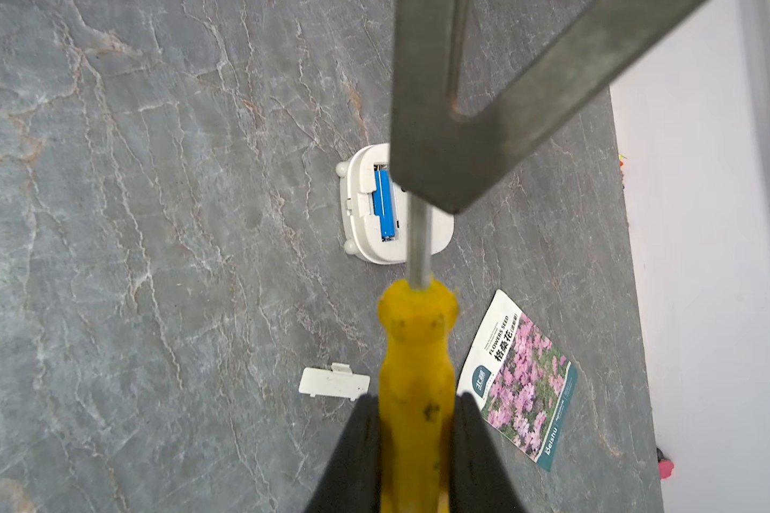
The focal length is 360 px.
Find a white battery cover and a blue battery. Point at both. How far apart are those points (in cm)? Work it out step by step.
White battery cover: pixel (332, 383), depth ≈ 28.0 cm
Blue battery: pixel (385, 205), depth ≈ 27.9 cm
Gap in the image plane ≈ 13.6 cm
Depth gap = 28.0 − 27.9 = 0.1 cm
Straight-line distance = √(gap in the image plane² + depth gap²) = √(13.6² + 0.1²) = 13.6 cm
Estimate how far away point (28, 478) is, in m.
0.187
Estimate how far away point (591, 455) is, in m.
0.463
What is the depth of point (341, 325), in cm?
29.0
